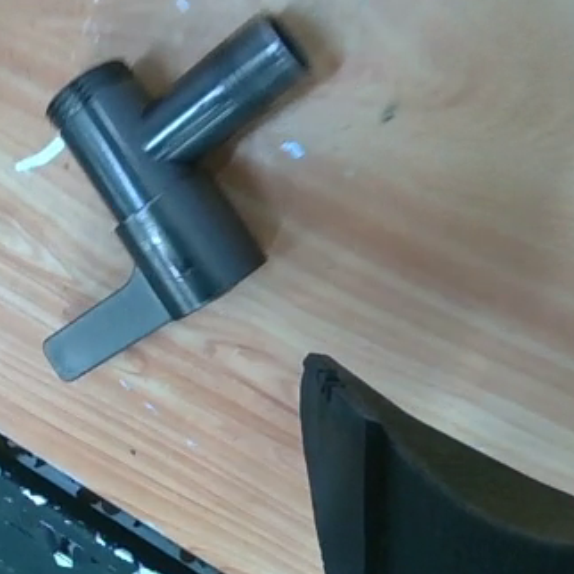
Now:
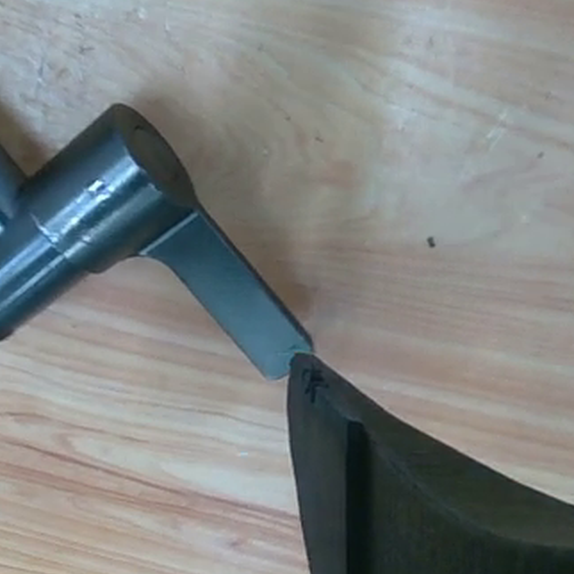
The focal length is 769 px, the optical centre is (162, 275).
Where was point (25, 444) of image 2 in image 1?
[245, 381]
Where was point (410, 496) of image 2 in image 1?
on the gripper
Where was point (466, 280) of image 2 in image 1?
out of view
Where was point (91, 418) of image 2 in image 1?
hidden
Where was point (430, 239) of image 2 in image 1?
out of view
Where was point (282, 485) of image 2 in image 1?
hidden
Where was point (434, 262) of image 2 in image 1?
out of view
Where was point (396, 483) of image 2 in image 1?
on the gripper
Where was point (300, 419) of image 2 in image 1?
on the gripper
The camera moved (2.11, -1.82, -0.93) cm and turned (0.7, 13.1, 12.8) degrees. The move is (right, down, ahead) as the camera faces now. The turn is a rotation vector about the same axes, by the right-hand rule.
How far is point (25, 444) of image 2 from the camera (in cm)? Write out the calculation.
In image 1: (245, 381)
Lens distortion: small
Without the rotation = (245, 381) rotated by (-0.7, -13.1, -12.8) degrees = (92, 389)
Disparity in x = 92 - 25 = 67 px
Pixels from centre = 92 - 162 = -70 px
Depth = (focal length × move right - pixels from centre × move ahead) / disparity = (769 × 2.11 - (-70) × (-0.93)) / 67 = (1622.59 - 65.1) / 67 = 1557.49 / 67 = 23.2 cm
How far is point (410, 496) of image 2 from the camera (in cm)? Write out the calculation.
In image 1: it moves with the camera, so can't triangulate
Depth ≈ 8.1 cm
